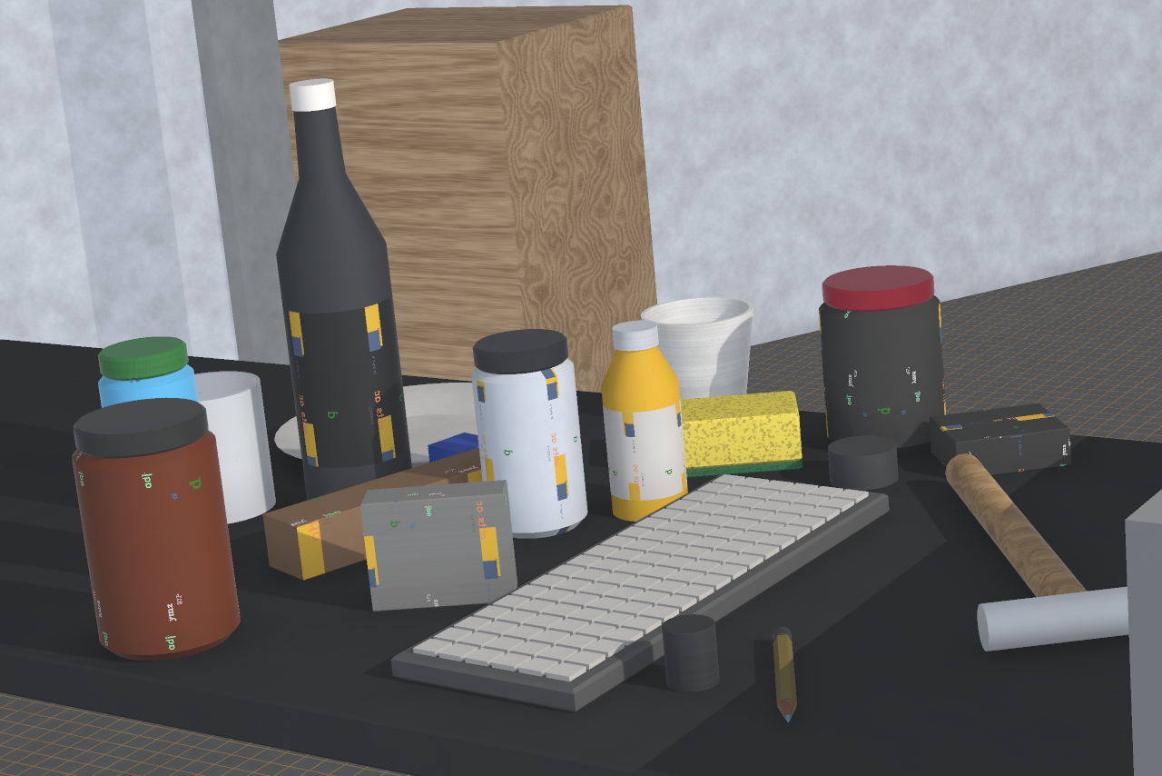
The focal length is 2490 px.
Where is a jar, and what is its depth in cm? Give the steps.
Position in the image: (881, 354)
Edges: (877, 266), (886, 436)
Size in pixels = sqrt((886 - 877)^2 + (436 - 266)^2) = 170 px
Actual size ≈ 12.3 cm
Distance = focal length * actual size / size in pixels = 2490 * 12.3 / 170 = 180.2 cm
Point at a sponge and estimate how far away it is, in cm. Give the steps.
Position in the image: (741, 433)
Edges: (684, 438), (799, 429)
Size in pixels = sqrt((799 - 684)^2 + (438 - 429)^2) = 115 px
Actual size ≈ 8.1 cm
Distance = focal length * actual size / size in pixels = 2490 * 8.1 / 115 = 175.4 cm
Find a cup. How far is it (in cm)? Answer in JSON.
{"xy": [705, 343], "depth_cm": 183.5}
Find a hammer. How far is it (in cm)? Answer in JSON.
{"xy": [1038, 569], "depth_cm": 144.8}
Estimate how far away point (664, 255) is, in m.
5.118
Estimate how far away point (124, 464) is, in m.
1.463
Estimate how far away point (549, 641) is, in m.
1.423
